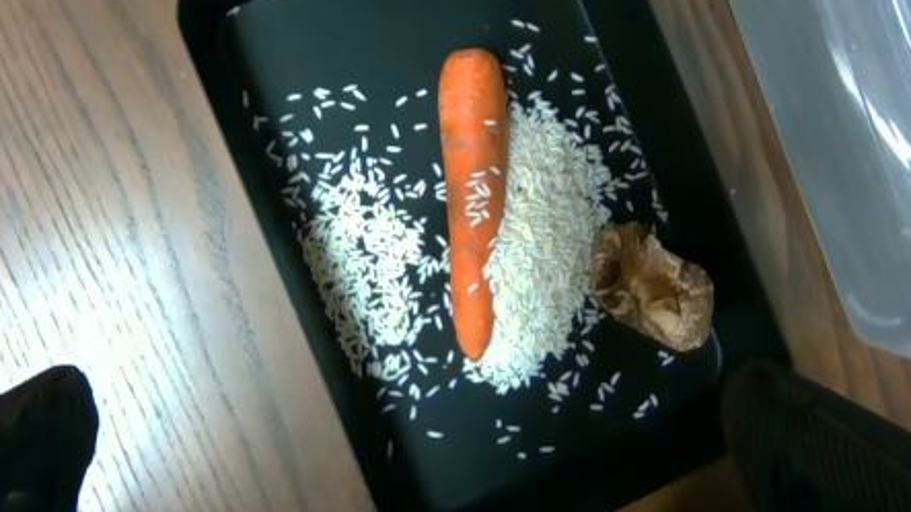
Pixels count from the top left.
What does the carrot at column 469, row 192 measure lengthwise? Report lengths in cm.
Answer: 13.6 centimeters
Looking at the carrot at column 469, row 192, how wide is it? Report lengths in cm.
Answer: 2.4 centimeters
Depth estimate for the carrot at column 469, row 192, please. Report lengths in cm.
Answer: 28.7 centimeters
depth from camera for the black tray at column 212, row 7
Report lengths in cm.
Answer: 28.9 centimeters
